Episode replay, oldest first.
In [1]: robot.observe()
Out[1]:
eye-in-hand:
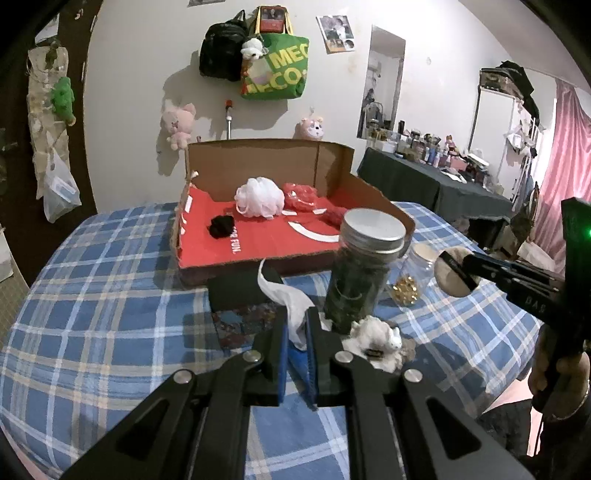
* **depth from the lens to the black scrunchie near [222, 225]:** 34.6 centimeters.
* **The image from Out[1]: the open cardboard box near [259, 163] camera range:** 44.9 centimeters.
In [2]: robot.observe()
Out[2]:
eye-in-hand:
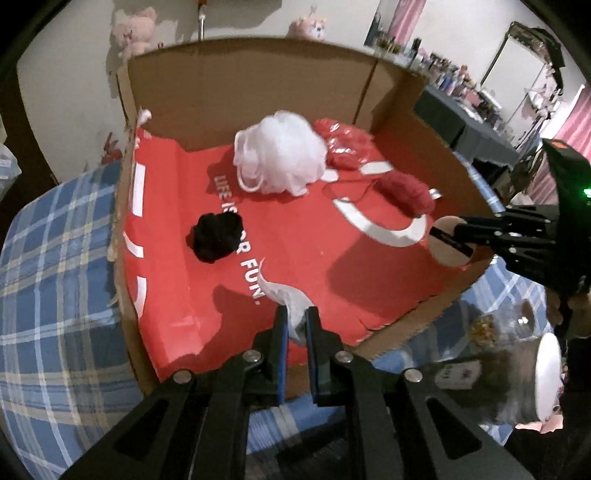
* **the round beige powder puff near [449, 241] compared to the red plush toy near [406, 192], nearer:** The round beige powder puff.
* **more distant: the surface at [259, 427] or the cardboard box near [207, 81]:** The cardboard box near [207, 81].
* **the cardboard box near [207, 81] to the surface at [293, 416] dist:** 30.1 centimeters.
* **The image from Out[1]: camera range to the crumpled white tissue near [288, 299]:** 13.8 centimeters.
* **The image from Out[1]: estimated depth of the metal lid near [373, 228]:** 17.9 centimeters.
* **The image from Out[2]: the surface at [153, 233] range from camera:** 14.7 centimeters.
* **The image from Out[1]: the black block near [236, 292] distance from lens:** 18.7 centimeters.
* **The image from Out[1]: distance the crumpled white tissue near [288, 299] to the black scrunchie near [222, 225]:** 24.9 centimeters.
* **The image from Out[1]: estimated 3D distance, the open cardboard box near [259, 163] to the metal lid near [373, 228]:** 35.2 centimeters.
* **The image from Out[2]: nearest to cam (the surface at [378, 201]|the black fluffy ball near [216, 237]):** The black fluffy ball near [216, 237].
